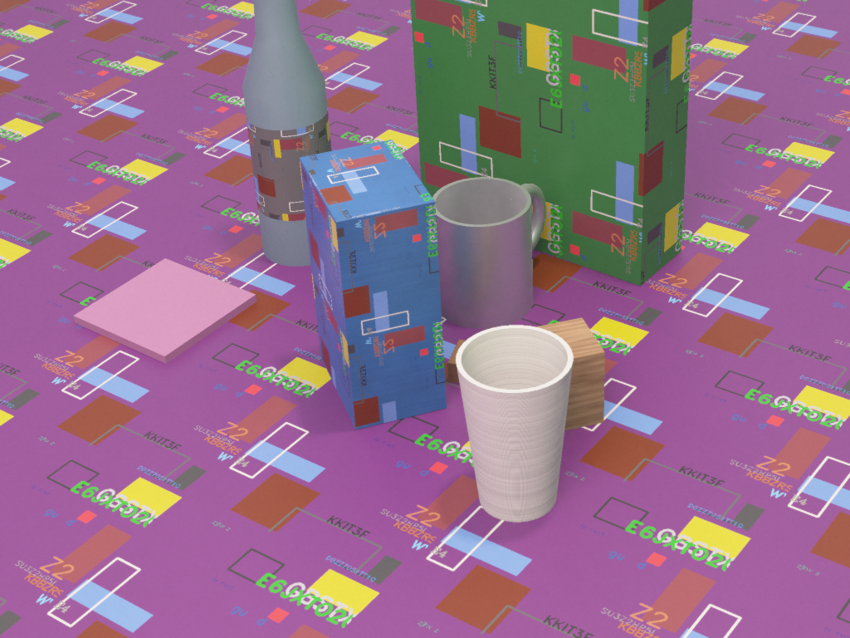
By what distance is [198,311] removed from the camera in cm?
114.0

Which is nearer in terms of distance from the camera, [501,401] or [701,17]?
[501,401]

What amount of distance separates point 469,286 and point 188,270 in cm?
22.9

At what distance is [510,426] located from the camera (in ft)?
2.927

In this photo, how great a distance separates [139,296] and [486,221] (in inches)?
10.30

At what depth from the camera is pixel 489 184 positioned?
112.4 cm

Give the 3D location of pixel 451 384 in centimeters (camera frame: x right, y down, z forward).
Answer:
(1.8, 4.4, 106.1)

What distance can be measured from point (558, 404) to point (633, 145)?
10.47 inches

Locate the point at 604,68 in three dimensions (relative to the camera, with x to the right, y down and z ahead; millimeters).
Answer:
(122, -170, 1074)

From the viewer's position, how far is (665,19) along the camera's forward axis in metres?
1.051

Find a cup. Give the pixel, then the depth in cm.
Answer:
(515, 418), 88.8 cm

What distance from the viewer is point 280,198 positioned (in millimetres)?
1164

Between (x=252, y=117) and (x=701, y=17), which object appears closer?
(x=252, y=117)

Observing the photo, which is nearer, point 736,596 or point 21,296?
point 736,596

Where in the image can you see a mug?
(487, 252)

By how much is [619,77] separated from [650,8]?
2.26 inches

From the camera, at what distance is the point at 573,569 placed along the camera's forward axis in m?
0.905

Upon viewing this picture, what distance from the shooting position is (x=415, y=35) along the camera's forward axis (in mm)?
1170

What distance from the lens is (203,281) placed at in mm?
1174
